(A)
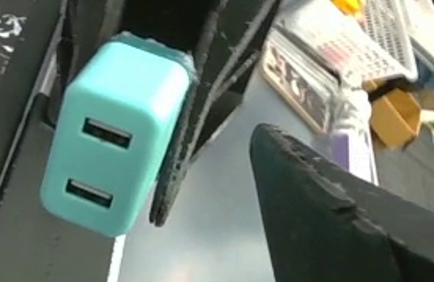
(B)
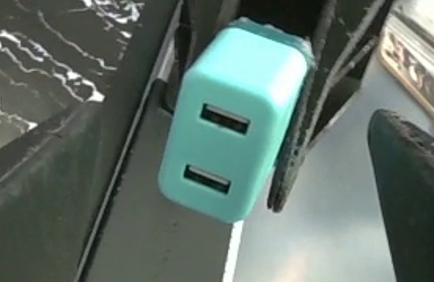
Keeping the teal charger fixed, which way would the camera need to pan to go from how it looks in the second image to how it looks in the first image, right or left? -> right
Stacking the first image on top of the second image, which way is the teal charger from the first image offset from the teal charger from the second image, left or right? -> left
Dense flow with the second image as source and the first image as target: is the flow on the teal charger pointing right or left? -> left
